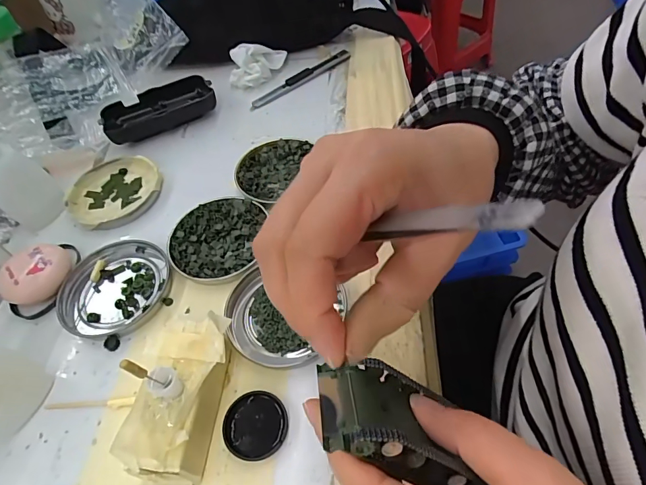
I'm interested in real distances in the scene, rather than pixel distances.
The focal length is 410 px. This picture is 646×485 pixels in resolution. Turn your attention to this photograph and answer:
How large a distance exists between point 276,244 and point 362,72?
344 mm

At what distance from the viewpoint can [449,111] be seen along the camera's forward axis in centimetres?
23.0

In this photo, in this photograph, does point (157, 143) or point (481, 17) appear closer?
point (157, 143)

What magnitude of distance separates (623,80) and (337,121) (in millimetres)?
229

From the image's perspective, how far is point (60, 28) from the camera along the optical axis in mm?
541

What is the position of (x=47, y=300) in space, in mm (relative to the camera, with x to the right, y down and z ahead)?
(-202, 42, 298)

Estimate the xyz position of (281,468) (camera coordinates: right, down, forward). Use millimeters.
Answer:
(-22, 122, 219)

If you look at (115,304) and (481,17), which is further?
(481,17)

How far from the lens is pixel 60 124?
425mm

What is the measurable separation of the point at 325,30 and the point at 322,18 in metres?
0.02

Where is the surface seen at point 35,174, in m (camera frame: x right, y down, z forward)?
(-0.246, -0.058, 0.348)

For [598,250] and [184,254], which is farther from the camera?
[184,254]

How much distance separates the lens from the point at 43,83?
1.410 ft

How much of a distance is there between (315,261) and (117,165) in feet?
1.06

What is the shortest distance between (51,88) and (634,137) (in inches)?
20.46

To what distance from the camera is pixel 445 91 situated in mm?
231

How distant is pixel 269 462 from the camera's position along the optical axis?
221 mm

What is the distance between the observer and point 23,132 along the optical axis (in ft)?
1.33

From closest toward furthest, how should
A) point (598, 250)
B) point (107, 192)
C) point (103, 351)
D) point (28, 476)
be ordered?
point (598, 250), point (28, 476), point (103, 351), point (107, 192)

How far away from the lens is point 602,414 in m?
0.19

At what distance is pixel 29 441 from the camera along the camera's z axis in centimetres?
24.2

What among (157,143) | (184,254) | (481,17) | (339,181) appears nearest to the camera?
(339,181)

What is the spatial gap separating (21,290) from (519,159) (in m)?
0.34
